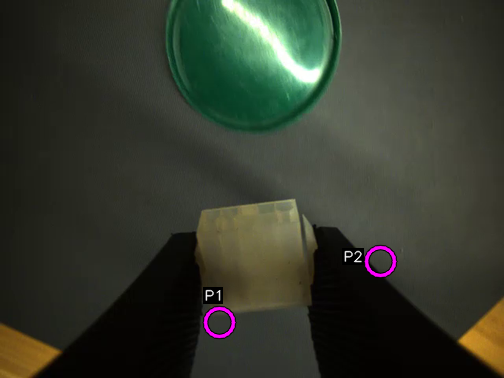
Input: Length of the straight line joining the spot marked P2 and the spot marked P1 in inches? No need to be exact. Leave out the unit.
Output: 7
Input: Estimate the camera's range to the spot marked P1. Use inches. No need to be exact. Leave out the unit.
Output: 7
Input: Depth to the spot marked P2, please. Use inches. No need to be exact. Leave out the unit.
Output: 8
